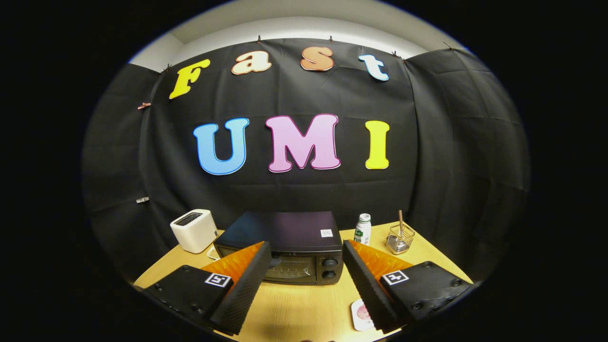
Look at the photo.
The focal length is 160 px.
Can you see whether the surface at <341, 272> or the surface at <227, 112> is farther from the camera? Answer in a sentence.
The surface at <227, 112>, it's more distant.

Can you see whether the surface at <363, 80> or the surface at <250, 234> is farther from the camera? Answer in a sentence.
The surface at <363, 80>, it's more distant.

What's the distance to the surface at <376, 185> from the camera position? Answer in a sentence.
It's 84.4 cm away.

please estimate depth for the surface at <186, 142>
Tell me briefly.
67.0 cm or so.

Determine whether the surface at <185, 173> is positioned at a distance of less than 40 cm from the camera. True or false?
False

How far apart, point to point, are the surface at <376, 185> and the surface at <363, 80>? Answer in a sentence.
That's roughly 76.5 cm.

